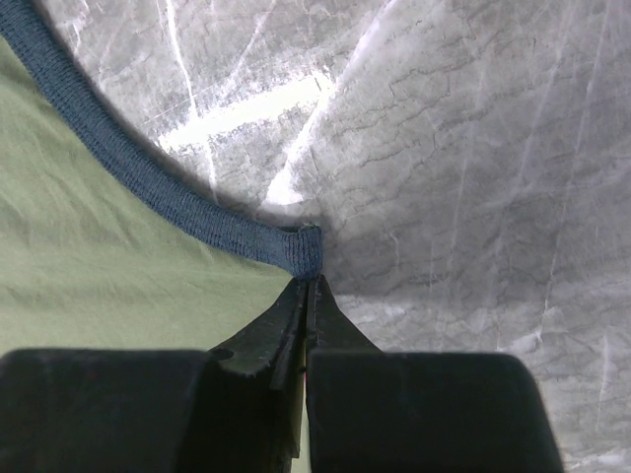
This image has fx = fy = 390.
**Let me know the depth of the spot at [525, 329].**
about 14 centimetres

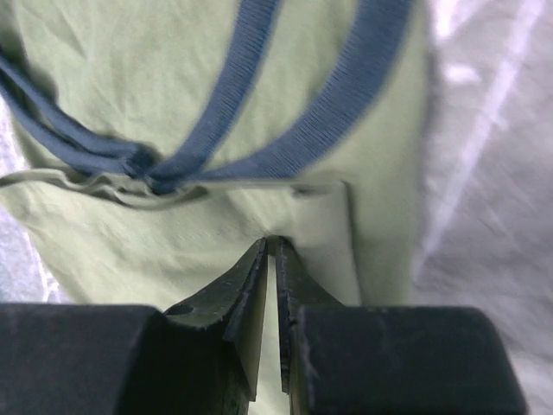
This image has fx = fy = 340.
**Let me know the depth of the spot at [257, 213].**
about 15 centimetres

